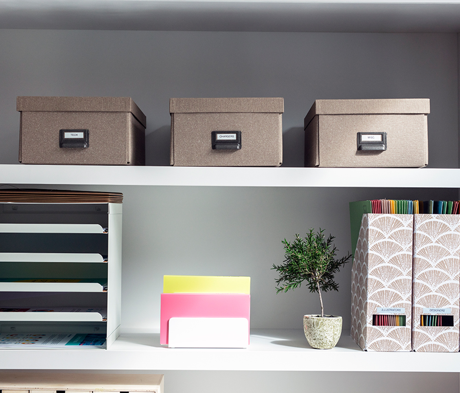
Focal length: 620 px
What size is the patterned magazine file box @ x=383, y=283 along its longest edge? 30 cm
Say the depth of the patterned magazine file box @ x=383, y=283. 138 cm
How long is the yellow folder @ x=206, y=284? 20 cm
Tell me how far into the scene the speckled ceramic pot sits, measured from the camera. 140 cm
gripper aperture needed for the speckled ceramic pot? 9 cm
